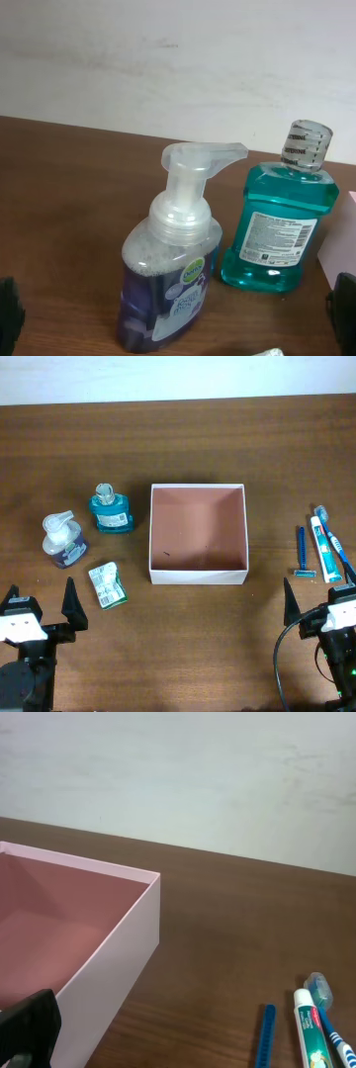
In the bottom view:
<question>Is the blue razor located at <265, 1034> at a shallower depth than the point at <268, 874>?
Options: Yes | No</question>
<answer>Yes</answer>
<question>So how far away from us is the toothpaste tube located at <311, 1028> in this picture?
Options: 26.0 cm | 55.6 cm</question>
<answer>26.0 cm</answer>
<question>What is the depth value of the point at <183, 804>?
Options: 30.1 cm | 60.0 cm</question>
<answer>60.0 cm</answer>
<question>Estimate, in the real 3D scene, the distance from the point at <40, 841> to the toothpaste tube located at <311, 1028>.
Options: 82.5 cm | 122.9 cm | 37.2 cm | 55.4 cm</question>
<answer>55.4 cm</answer>
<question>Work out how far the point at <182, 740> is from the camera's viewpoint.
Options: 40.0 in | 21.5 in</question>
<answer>21.5 in</answer>
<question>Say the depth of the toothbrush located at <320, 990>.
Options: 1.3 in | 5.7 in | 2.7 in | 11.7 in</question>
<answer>11.7 in</answer>
